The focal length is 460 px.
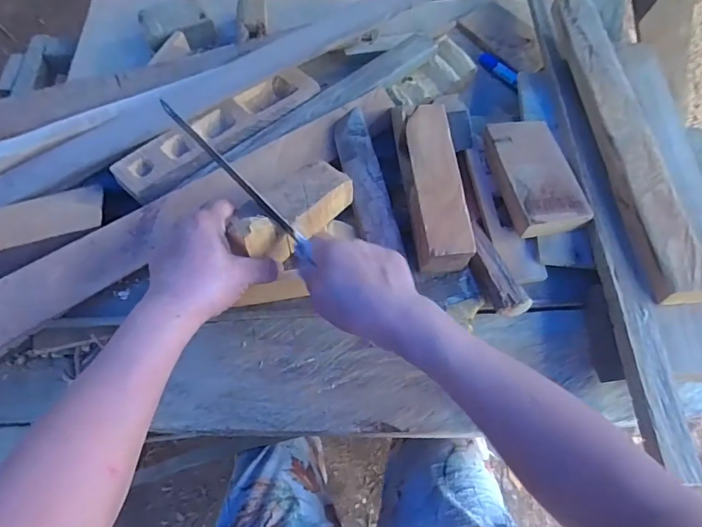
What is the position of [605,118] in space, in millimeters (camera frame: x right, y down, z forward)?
(295, -166, 525)

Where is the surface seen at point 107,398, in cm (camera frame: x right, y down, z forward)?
(-14.4, 8.1, 27.7)

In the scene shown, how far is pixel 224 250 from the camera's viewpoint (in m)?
0.38

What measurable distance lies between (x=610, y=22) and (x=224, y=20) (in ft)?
2.02

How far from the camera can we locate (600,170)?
1.707ft

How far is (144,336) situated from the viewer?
1.018 ft

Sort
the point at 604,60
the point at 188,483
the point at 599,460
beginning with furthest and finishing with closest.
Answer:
the point at 188,483 > the point at 604,60 > the point at 599,460

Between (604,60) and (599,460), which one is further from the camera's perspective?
(604,60)

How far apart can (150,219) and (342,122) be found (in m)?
0.24

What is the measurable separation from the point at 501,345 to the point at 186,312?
1.003ft

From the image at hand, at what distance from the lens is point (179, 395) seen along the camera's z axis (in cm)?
44.5

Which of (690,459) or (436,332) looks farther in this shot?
(690,459)

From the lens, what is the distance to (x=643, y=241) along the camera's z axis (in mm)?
453

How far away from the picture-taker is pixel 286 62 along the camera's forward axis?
1.928 ft

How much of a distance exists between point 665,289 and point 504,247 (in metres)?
0.16

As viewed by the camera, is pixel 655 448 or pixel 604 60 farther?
pixel 604 60

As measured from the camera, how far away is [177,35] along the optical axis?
696mm

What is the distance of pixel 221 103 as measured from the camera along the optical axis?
572 millimetres

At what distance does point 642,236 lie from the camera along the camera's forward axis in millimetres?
456

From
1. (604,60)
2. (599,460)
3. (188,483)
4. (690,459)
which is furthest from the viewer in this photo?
(188,483)

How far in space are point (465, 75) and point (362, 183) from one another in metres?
0.28

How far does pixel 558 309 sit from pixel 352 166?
0.902 ft

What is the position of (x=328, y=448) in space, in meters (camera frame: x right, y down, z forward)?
(-0.049, 0.424, 1.032)
